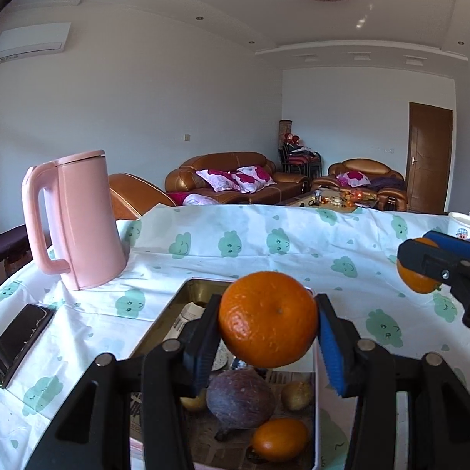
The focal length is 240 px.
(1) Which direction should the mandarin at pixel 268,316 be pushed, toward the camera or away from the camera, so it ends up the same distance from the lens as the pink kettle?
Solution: Away from the camera.
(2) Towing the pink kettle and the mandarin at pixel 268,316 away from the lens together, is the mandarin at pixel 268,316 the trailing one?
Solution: Yes.
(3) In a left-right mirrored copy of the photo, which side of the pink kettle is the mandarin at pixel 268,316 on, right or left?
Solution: Left.
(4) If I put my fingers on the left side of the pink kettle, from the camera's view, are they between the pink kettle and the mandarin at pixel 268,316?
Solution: No.
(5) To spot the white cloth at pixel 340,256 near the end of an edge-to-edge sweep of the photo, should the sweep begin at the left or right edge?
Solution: Left.
